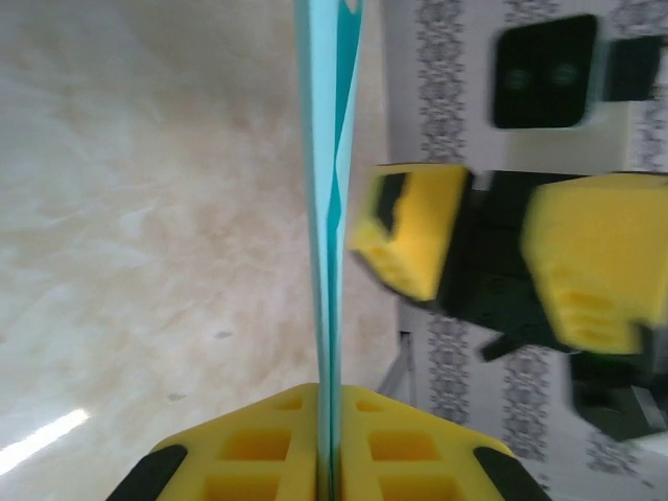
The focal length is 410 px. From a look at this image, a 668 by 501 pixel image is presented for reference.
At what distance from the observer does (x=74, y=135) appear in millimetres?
185

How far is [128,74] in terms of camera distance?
0.693ft

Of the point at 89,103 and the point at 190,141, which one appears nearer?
the point at 89,103

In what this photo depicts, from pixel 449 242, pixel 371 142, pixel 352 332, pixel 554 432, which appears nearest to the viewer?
pixel 449 242

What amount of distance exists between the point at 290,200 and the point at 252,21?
0.472 ft

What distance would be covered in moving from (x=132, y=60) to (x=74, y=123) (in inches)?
2.04

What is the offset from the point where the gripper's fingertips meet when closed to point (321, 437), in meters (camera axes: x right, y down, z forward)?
(-0.002, -0.006, -0.031)

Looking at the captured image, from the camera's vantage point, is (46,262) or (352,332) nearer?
(46,262)

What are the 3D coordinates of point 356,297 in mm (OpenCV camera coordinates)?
(37, 56, 523)

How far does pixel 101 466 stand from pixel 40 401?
5.0 centimetres

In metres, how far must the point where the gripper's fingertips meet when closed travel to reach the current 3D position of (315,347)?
0.328

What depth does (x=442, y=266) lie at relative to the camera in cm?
16.8

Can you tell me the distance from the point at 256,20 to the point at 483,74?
0.452 metres

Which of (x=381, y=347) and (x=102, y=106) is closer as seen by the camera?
(x=102, y=106)

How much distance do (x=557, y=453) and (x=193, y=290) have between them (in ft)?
2.395

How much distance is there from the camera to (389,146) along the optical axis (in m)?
0.661

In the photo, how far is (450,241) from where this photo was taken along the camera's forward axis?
0.555 feet

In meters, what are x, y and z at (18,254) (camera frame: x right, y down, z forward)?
(-0.125, 0.000, 0.164)

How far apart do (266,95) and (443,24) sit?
1.511 feet

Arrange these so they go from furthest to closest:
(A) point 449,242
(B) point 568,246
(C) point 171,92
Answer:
(C) point 171,92 > (A) point 449,242 > (B) point 568,246

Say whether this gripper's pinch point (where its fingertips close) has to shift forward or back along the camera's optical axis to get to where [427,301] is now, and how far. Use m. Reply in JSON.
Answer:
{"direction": "forward", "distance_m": 0.076}

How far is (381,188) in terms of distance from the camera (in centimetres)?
12.8

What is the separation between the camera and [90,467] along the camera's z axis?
7.63 inches

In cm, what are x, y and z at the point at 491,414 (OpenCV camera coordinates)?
(29.9, 29.3, 74.3)

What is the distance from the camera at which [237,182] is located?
0.974ft

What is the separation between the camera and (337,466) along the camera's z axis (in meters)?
0.064

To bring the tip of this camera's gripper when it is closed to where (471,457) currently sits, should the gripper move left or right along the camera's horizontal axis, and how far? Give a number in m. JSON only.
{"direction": "right", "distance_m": 0.021}
